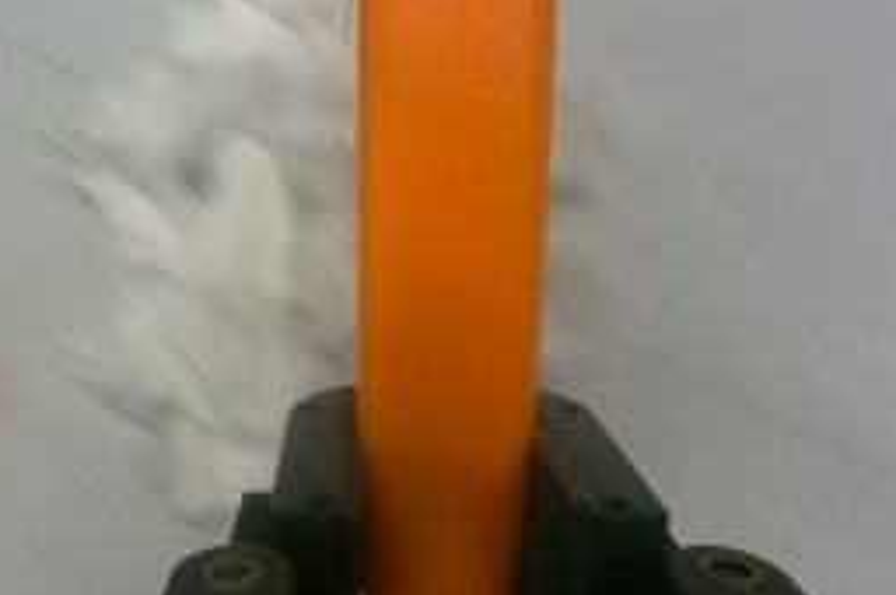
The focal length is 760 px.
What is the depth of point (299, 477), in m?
0.083
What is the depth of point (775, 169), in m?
0.164
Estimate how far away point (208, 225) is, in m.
0.204
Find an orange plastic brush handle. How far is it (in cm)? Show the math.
Pixel: (453, 253)
Opposite edges: (358, 409), (533, 409)
Size in the image = 533 - 358 = 175 px
Real size ≈ 2.0 cm
Distance from the camera = focal length · real size / size in the image = 760 · 2.0 / 175 = 8.7 cm
